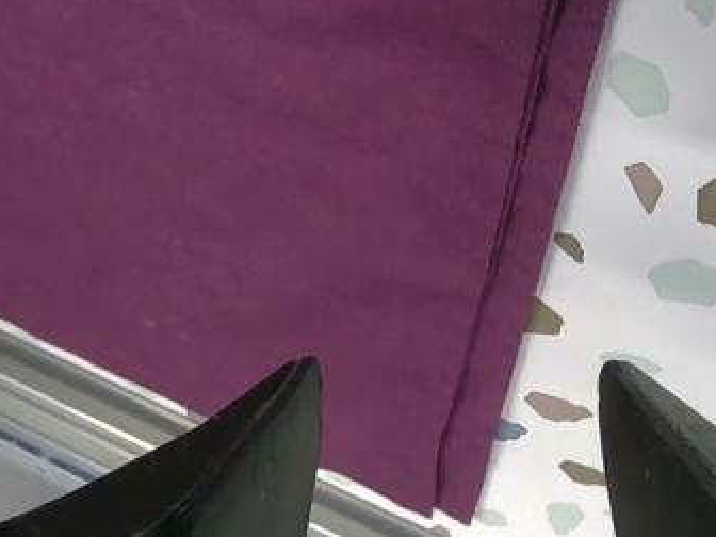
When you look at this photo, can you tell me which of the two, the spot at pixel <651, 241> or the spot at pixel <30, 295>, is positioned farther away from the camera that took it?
The spot at pixel <30, 295>.

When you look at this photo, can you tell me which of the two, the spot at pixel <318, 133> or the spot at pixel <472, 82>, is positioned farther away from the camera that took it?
The spot at pixel <318, 133>.

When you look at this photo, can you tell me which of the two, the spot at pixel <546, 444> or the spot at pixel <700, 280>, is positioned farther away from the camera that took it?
The spot at pixel <546, 444>.

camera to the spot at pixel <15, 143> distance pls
290 mm.

